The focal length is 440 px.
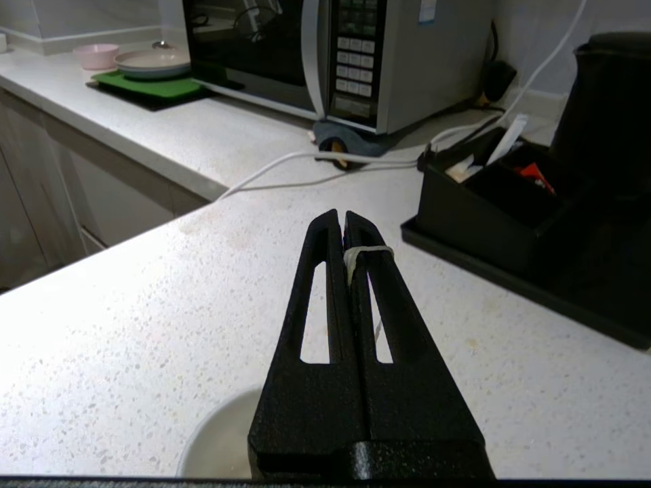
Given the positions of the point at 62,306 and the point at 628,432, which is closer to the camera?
the point at 628,432

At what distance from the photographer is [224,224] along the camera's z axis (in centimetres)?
51.0

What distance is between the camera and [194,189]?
658 millimetres

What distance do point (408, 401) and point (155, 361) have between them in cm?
31.2

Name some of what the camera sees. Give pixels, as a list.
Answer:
- thin white string (352,257)

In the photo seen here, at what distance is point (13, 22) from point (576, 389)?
1722 millimetres

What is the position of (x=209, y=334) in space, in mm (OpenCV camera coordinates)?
(-97, 76, 367)

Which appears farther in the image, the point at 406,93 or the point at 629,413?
the point at 406,93

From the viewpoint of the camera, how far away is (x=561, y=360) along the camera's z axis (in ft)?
1.163

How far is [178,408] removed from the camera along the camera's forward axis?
1.010 feet

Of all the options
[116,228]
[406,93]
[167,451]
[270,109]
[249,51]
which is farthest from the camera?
[116,228]

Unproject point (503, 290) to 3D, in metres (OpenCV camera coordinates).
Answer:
(0.168, 0.044, 0.424)

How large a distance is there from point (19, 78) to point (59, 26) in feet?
0.993

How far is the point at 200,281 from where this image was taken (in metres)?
0.424

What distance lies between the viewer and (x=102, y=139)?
81.7 centimetres

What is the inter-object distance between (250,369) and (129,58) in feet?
3.276

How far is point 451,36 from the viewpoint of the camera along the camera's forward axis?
71.3cm

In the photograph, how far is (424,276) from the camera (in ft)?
1.438
